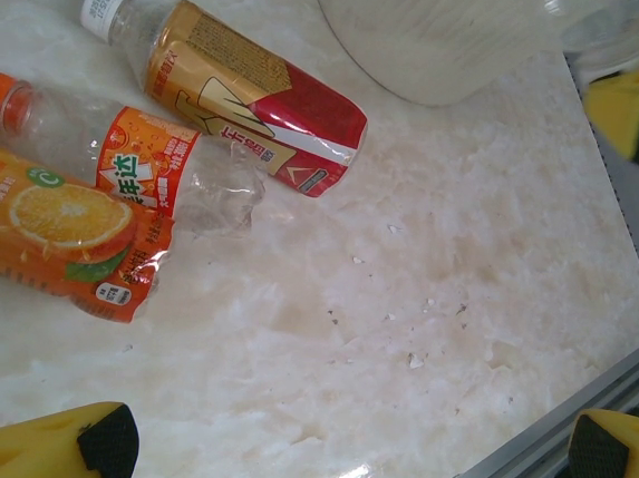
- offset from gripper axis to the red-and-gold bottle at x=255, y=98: left: 6 centimetres / up: 5 centimetres
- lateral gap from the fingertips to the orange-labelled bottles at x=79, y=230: left: 13 centimetres
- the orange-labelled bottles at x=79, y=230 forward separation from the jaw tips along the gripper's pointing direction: 12 centimetres
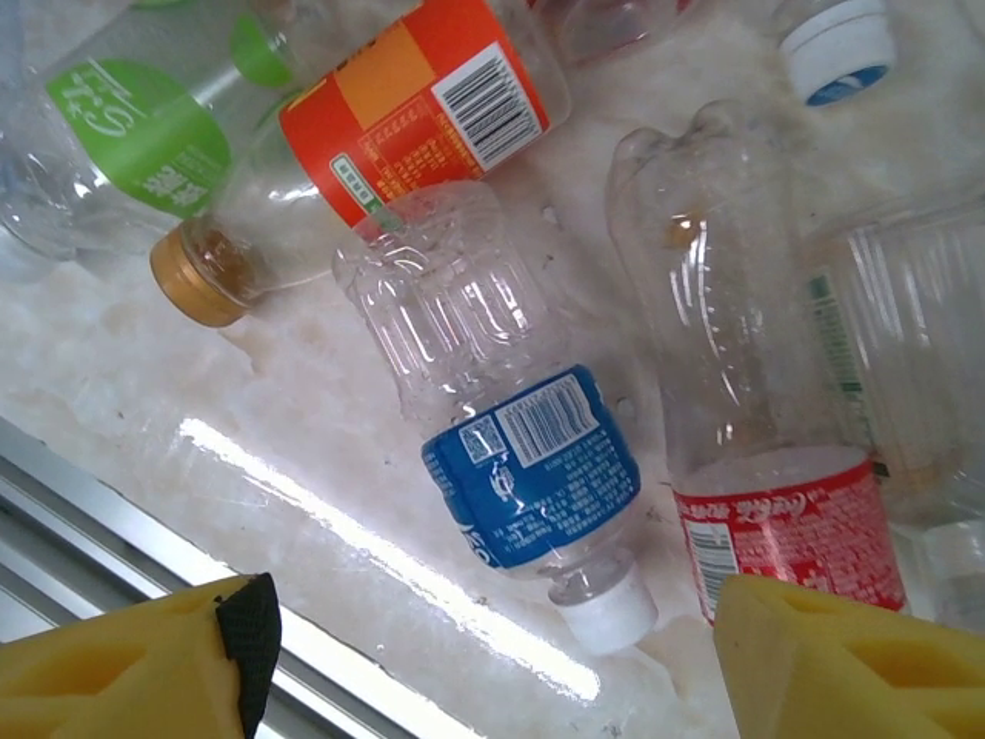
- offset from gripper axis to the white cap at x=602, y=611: right: 3 centimetres / down: 8 centimetres
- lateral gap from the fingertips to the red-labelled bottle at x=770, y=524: right: 8 centimetres
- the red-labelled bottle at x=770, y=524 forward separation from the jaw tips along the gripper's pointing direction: 7 centimetres
